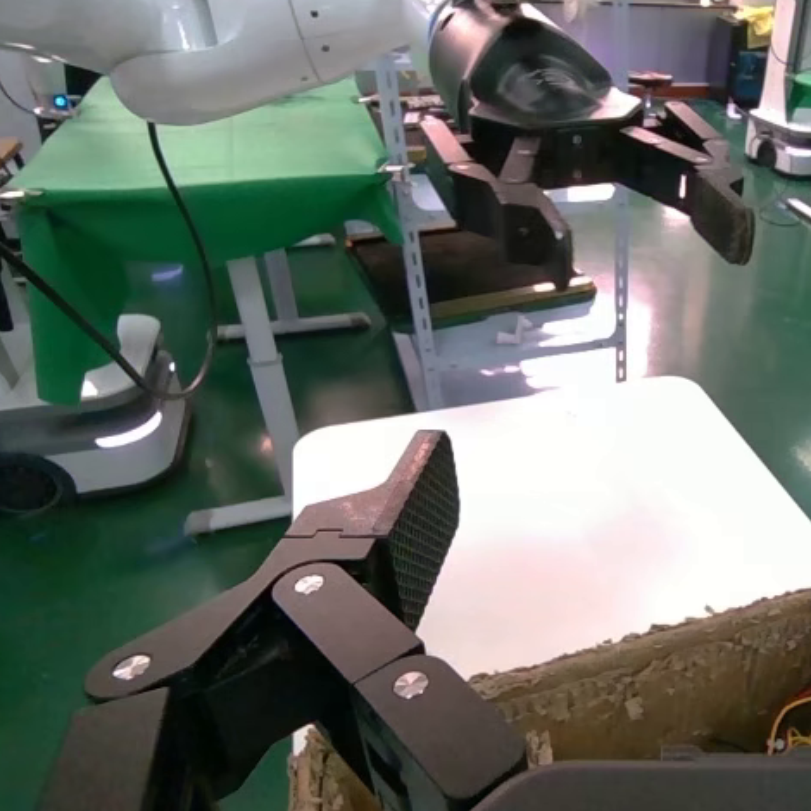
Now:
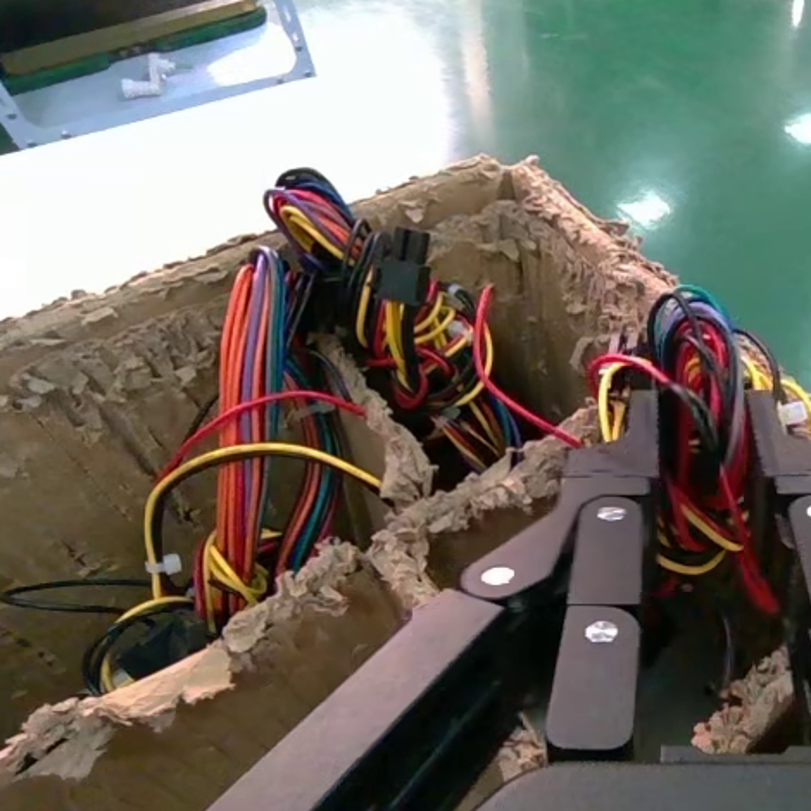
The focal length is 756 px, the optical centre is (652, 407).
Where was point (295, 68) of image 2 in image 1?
[613, 336]
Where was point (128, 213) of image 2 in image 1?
[559, 463]
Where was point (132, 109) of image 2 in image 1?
[499, 353]
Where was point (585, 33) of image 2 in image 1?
out of view
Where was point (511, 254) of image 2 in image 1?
out of view
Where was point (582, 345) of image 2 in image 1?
out of view
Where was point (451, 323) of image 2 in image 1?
out of view
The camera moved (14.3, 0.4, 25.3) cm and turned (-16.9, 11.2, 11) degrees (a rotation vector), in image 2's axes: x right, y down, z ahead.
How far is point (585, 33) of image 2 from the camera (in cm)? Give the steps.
In image 1: out of view, so can't triangulate
Estimated depth: about 222.0 cm
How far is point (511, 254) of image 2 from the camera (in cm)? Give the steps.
In image 1: out of view, so can't triangulate
Estimated depth: about 26.7 cm
